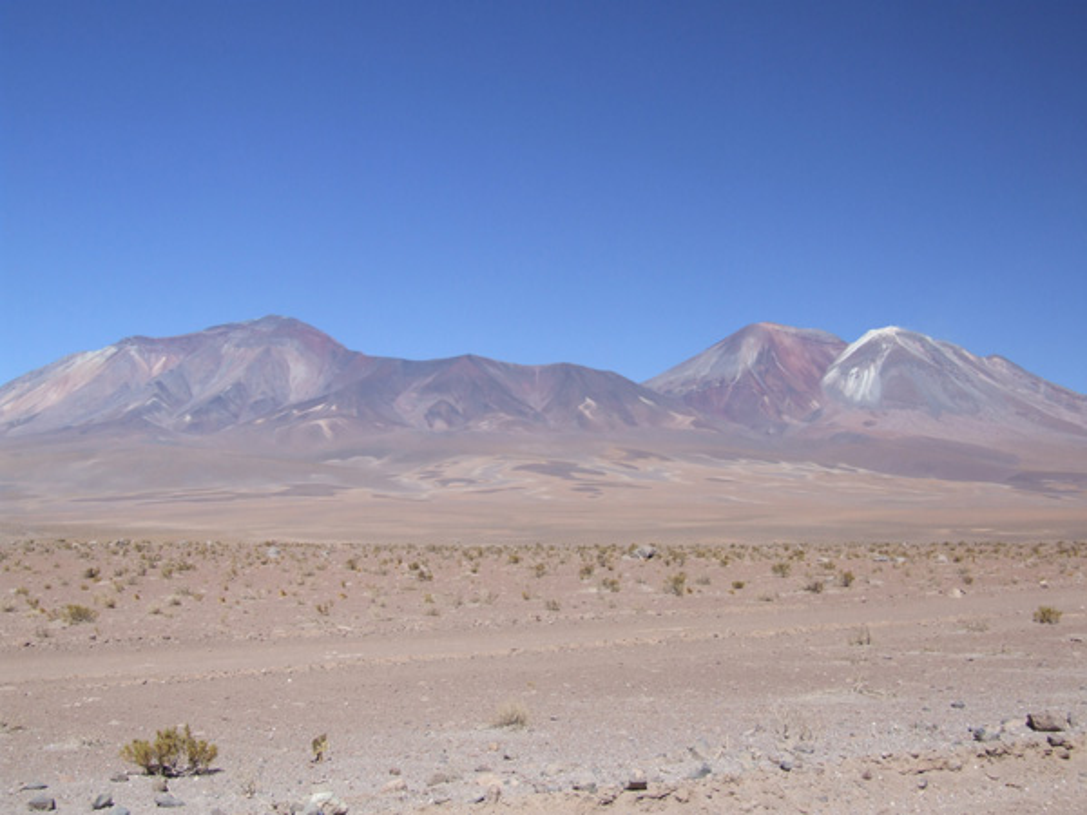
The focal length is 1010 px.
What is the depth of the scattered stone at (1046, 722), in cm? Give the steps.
Edges: (1025, 722), (1067, 722)
Actual size ≈ 36.9 cm
Size in the image = 1067 - 1025 = 42 px
Depth = focal length × actual size / size in the image = 1010 × 36.9 / 42 = 887.4 cm
